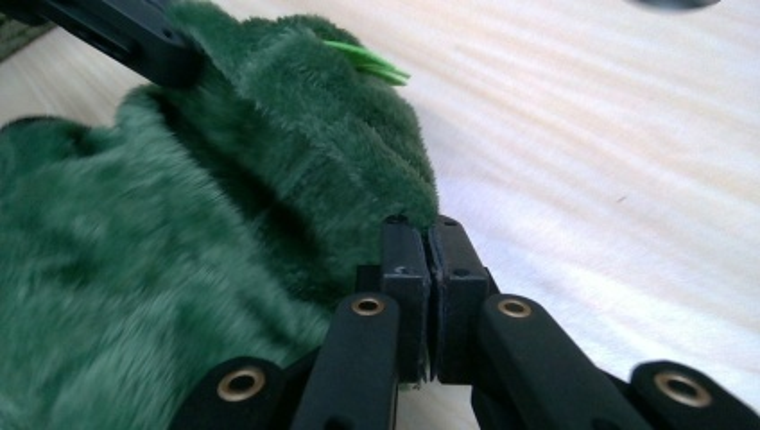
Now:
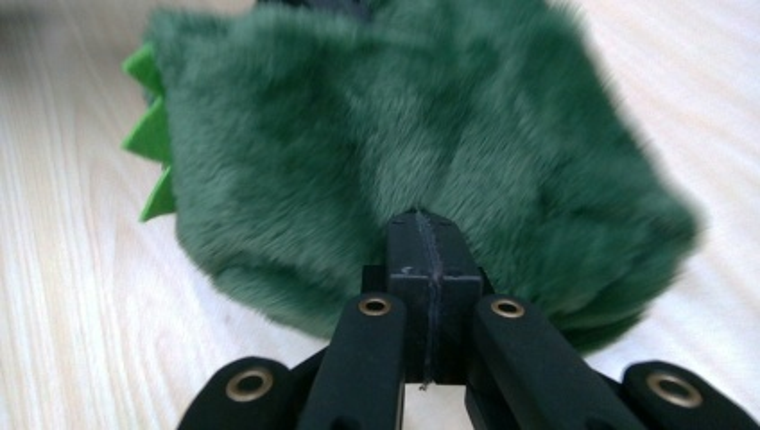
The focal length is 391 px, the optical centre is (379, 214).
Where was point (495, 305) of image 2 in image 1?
on the gripper
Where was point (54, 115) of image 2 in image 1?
out of view
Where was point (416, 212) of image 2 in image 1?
moved
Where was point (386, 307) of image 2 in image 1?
on the gripper
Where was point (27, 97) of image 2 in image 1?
out of view
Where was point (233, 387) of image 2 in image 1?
on the gripper
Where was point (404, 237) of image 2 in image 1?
on the gripper
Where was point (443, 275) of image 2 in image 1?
on the gripper
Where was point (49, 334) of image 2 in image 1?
out of view
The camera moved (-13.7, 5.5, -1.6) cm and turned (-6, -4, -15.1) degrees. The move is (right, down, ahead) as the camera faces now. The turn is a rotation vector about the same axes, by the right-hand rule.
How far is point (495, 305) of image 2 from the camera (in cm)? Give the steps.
Same point in image 1: it moves with the camera, so can't triangulate
Estimated depth ≈ 7.1 cm
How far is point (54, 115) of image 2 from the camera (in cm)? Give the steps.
Same point in image 1: out of view, so can't triangulate
Estimated depth ≈ 20.1 cm
